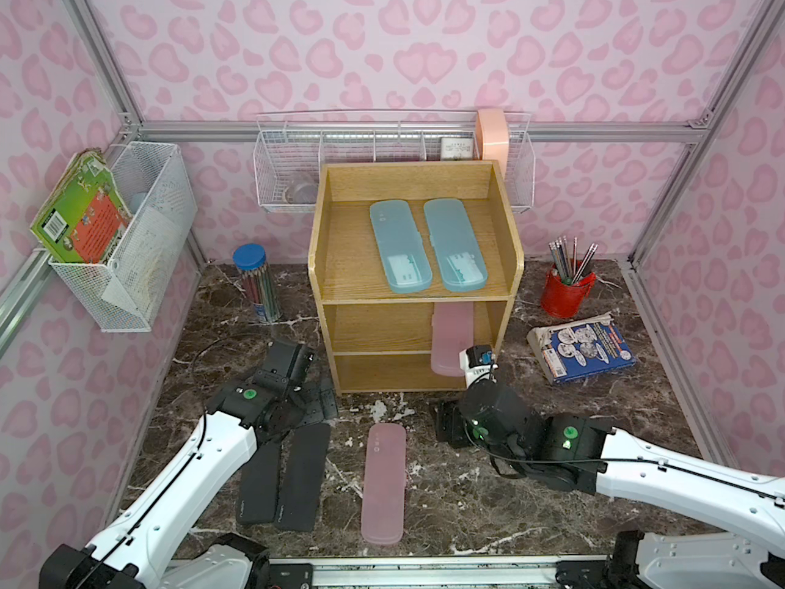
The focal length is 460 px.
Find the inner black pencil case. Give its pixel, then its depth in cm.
(303, 470), 86.8 cm
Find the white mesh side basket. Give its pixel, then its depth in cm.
(127, 292), 74.0 cm
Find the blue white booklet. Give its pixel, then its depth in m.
(569, 351), 1.019 m
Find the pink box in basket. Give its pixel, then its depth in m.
(493, 122), 0.847 m
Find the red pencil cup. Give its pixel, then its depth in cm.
(564, 288), 105.2 cm
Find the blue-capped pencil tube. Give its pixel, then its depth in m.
(250, 260), 0.966 m
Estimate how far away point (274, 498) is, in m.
0.82
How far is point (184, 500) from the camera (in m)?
0.46
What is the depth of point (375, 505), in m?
0.84
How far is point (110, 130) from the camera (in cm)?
90.3
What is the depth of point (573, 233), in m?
1.22
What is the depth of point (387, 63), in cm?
89.3
